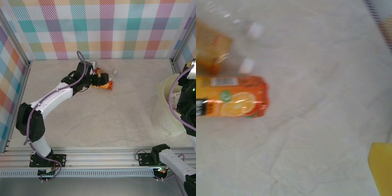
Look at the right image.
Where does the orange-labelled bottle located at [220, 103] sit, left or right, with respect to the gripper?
Left, that's it.
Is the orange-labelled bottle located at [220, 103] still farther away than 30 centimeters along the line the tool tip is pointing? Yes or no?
No
